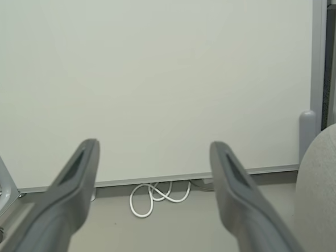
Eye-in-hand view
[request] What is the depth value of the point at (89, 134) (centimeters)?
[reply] around 80.7 cm
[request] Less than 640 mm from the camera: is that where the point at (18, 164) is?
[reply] no
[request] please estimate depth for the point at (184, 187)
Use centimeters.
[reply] around 90.6 cm
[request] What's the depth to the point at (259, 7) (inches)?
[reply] around 24.5 in
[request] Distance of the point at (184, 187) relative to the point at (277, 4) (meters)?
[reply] around 0.580 m
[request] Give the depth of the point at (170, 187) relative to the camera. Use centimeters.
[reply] around 90.7 cm
